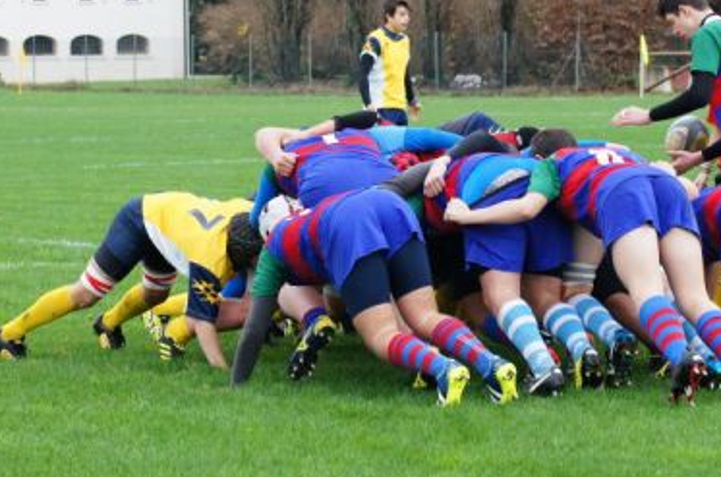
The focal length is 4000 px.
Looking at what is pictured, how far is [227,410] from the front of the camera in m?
16.2

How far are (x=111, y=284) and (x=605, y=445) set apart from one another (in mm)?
4832

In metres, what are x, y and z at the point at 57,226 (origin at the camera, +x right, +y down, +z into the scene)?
(-2.47, -0.09, 32.55)

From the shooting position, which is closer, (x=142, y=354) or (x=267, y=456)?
(x=267, y=456)

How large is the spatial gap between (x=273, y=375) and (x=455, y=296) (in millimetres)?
1084

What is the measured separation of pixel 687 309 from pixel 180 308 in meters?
4.00

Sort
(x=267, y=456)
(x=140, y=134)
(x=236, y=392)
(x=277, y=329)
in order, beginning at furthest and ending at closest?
(x=140, y=134), (x=277, y=329), (x=236, y=392), (x=267, y=456)

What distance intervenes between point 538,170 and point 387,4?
2222 cm

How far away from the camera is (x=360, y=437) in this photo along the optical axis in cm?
1510

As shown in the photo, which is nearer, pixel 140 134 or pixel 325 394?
pixel 325 394

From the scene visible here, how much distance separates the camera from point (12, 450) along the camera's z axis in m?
14.7

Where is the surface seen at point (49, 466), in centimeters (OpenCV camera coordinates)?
(-110, 81, 1417)

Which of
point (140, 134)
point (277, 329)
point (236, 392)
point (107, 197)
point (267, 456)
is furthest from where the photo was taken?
point (140, 134)

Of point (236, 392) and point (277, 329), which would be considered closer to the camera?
point (236, 392)

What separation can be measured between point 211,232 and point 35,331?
3.24 m

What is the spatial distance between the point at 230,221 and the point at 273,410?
2.22 metres

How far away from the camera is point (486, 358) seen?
16.5 metres

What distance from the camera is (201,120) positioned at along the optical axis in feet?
242

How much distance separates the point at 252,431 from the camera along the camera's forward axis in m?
15.3

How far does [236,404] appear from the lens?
1651 cm

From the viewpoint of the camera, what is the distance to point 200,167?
155 ft

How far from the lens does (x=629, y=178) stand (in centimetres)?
1676

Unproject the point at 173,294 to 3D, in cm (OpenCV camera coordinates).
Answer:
(-110, 33, 2348)
